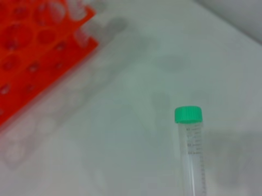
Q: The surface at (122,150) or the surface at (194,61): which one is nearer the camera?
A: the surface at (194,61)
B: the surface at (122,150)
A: B
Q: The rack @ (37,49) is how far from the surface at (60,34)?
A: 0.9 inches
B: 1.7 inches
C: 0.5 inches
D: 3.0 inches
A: A
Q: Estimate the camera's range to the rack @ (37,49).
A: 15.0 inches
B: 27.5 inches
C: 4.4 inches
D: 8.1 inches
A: D
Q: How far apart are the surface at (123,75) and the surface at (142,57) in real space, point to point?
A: 1.2 inches.
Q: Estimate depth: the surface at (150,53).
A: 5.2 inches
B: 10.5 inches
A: B
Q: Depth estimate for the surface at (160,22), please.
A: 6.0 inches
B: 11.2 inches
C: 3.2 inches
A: B
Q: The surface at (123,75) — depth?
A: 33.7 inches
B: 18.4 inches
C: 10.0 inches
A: C
